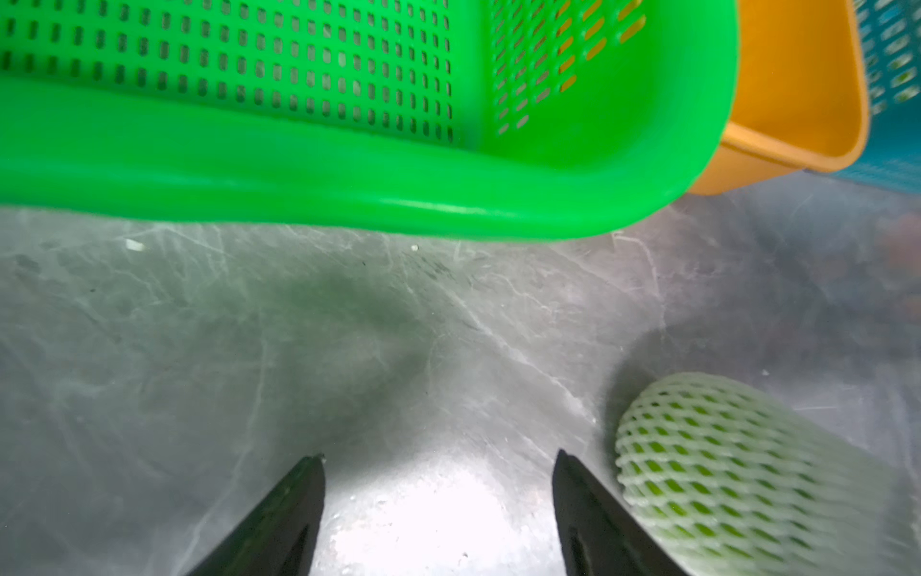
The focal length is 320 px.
1. Determine whether the gripper is lined up with the green basket near (x=481, y=118) to a tolerance of 1.8 inches.
no
2. what's the forward distance to the green basket near (x=481, y=118) from the fingertips along the gripper's axis
Report lengths in inches. Roughly is fine.
5 inches
